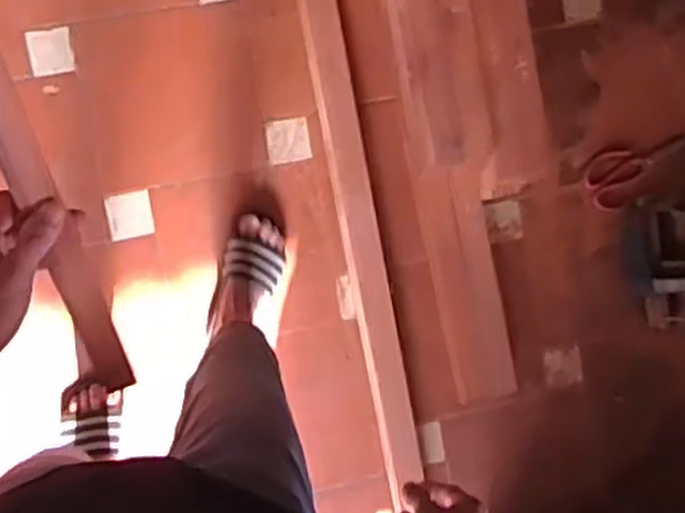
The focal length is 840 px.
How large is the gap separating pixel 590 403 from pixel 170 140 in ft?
3.140

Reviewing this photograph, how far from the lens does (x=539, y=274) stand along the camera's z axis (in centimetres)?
161.3

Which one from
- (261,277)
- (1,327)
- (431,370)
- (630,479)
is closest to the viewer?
(1,327)

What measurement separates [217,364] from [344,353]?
0.590 metres

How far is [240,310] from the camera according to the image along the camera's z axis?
140.1cm

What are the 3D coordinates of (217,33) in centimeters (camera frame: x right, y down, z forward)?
(-21.9, -39.1, 145.9)

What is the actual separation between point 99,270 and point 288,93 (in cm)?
45.6

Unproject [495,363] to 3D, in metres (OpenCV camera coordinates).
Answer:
(0.278, 0.197, 1.560)

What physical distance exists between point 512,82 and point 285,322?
571 millimetres

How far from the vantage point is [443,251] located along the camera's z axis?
1.542m

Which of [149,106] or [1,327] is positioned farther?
[149,106]

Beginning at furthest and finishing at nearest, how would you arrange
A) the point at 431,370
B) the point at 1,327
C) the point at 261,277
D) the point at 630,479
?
the point at 630,479, the point at 431,370, the point at 261,277, the point at 1,327

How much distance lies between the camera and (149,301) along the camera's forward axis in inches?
56.61

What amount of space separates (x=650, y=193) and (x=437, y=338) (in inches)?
19.52

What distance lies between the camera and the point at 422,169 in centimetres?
153.4

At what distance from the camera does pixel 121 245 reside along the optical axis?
4.698 ft

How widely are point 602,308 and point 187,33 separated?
916mm

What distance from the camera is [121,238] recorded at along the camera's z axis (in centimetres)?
142.8

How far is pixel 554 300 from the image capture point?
161.1 centimetres

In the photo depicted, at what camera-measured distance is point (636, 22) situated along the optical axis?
160.2 centimetres

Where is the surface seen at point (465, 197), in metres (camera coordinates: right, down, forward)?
(0.217, -0.106, 1.516)

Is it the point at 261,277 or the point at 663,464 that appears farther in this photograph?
the point at 663,464

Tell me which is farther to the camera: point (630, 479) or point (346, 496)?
point (630, 479)
